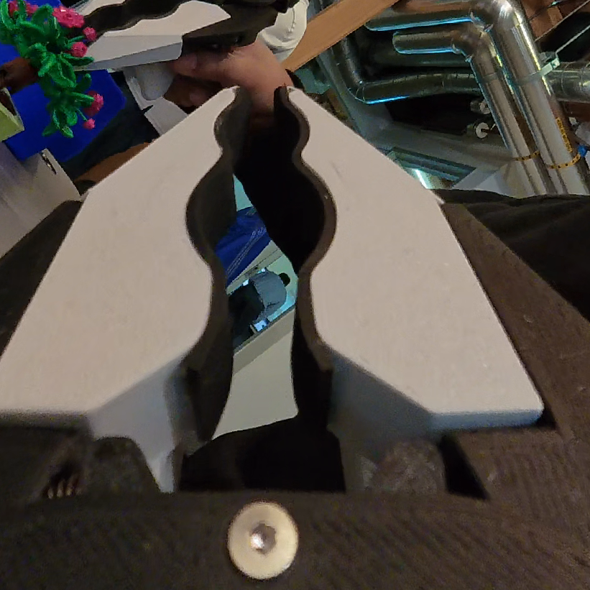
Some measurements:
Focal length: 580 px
Question: Estimate how far from the lens pixel 151,3 is. Report lengths in millimetres. Digits only.
Answer: 324

Question: When you look at this picture and think about how far things are from the camera, which would you say is nearer, pixel 421,251 or pixel 484,88?
Answer: pixel 421,251

Question: Measure the straight-line distance from pixel 362,237 to pixel 421,251. Report lengths in millimetres. Digits only.
Answer: 9

